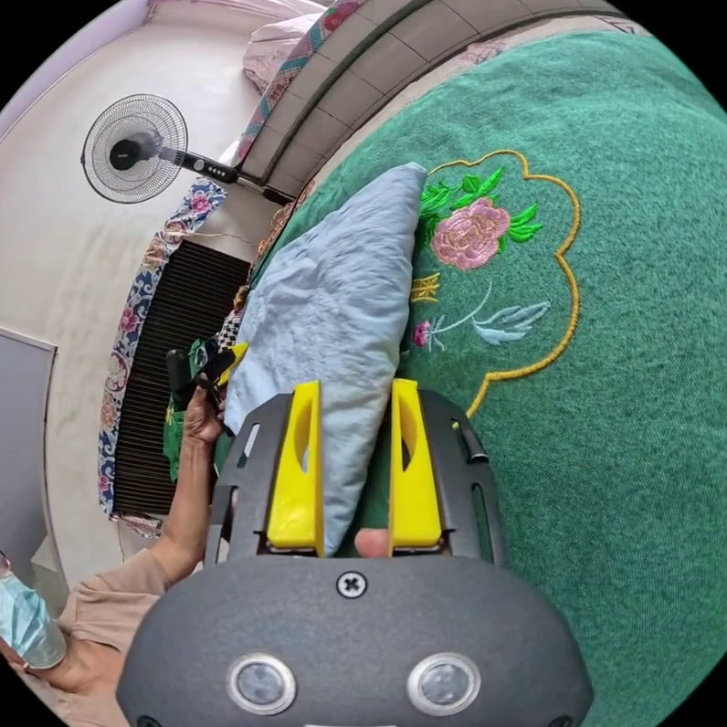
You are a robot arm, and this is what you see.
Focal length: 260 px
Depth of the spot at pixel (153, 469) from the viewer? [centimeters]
182.8 cm
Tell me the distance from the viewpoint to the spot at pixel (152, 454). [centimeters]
186.9 cm
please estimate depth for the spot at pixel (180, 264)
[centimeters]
240.3 cm
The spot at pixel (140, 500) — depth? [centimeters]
163.0 cm
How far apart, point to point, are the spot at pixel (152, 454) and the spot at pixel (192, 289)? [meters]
1.792 m
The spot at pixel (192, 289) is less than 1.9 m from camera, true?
no
